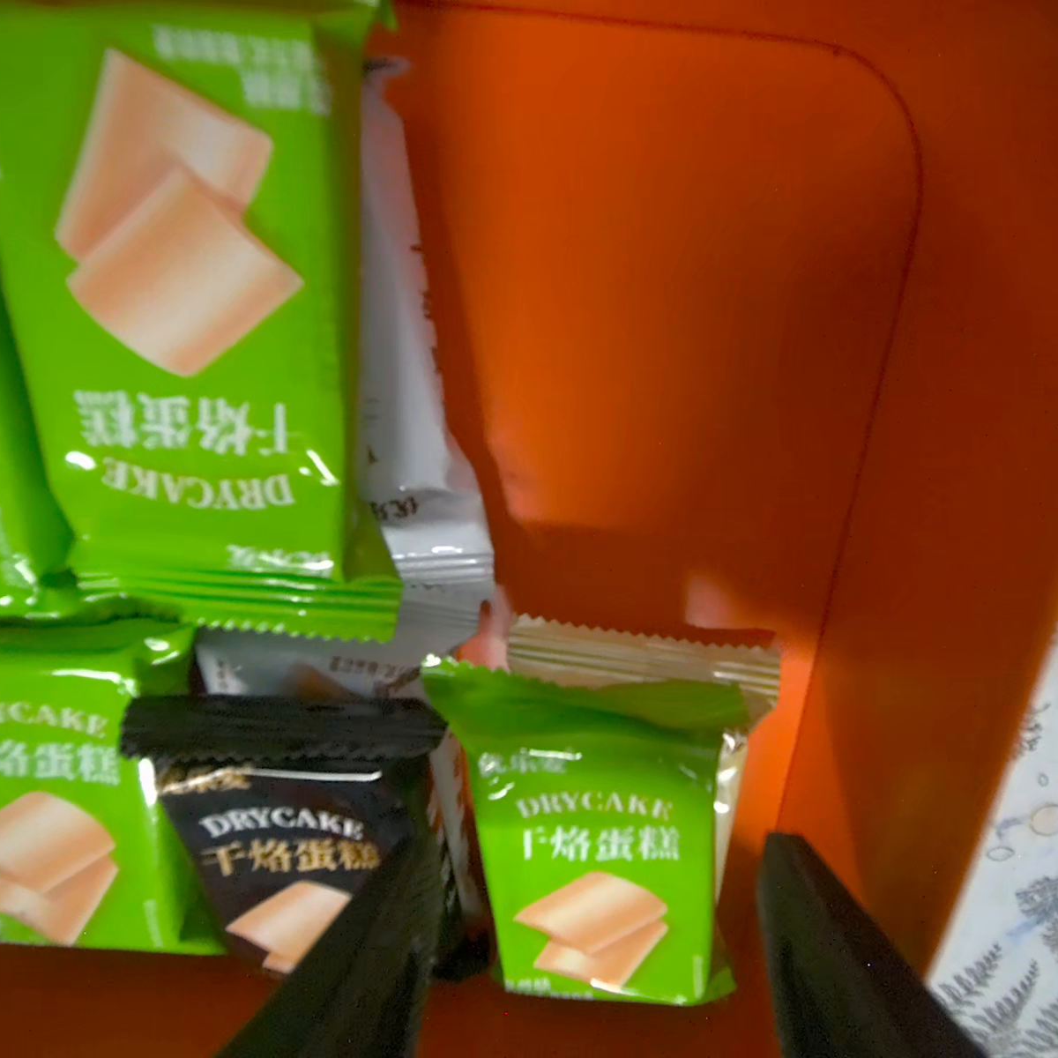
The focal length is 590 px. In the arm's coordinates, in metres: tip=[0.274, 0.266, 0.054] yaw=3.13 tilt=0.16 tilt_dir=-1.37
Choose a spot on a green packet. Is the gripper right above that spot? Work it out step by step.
Green packet: at (63, 865)
Going straight down, the gripper lands at: (604, 820)
Gap right in the image ≈ -0.101 m
Gap up in the image ≈ -0.013 m
Image right, in the arm's axes = (cos(yaw), sin(yaw)) = (cos(3.13), sin(3.13)) = (-1.000, 0.012)
Image up, in the arm's axes = (-sin(yaw), cos(yaw)) = (-0.012, -1.000)
Move = gap right * image right + gap up * image up = -0.101 * (-1.000, 0.012) + (-0.013) * (-0.012, -1.000) = (0.101, 0.012) m
New position = tip + move = (0.274, 0.266) + (0.101, 0.012) = (0.375, 0.278) m
Distance to move = sqrt(0.101^2 + 0.012^2) = 0.102 m
Lined up (within 0.02 m)? 0.102 >= 0.02, so no
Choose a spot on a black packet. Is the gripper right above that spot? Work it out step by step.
Black packet: at (293, 784)
Going straight down, the gripper lands at: (604, 820)
Gap right in the image ≈ -0.051 m
Gap up in the image ≈ 0.009 m
Image right, in the arm's axes = (cos(yaw), sin(yaw)) = (cos(3.13), sin(3.13)) = (-1.000, 0.012)
Image up, in the arm's axes = (-sin(yaw), cos(yaw)) = (-0.012, -1.000)
Move = gap right * image right + gap up * image up = -0.051 * (-1.000, 0.012) + 0.009 * (-0.012, -1.000) = (0.051, -0.010) m
New position = tip + move = (0.274, 0.266) + (0.051, -0.010) = (0.325, 0.256) m
Distance to move = sqrt(0.051^2 + (-0.010)^2) = 0.052 m
Lined up (within 0.02 m)? 0.052 >= 0.02, so no
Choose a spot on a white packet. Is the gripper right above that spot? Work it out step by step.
White packet: at (422, 494)
Going straight down, the gripper lands at: (604, 820)
Gap right in the image ≈ -0.033 m
Gap up in the image ≈ 0.051 m
Image right, in the arm's axes = (cos(yaw), sin(yaw)) = (cos(3.13), sin(3.13)) = (-1.000, 0.012)
Image up, in the arm's axes = (-sin(yaw), cos(yaw)) = (-0.012, -1.000)
Move = gap right * image right + gap up * image up = -0.033 * (-1.000, 0.012) + 0.051 * (-0.012, -1.000) = (0.032, -0.051) m
New position = tip + move = (0.274, 0.266) + (0.032, -0.051) = (0.306, 0.215) m
Distance to move = sqrt(0.032^2 + (-0.051)^2) = 0.060 m
Lined up (within 0.02 m)? 0.060 >= 0.02, so no
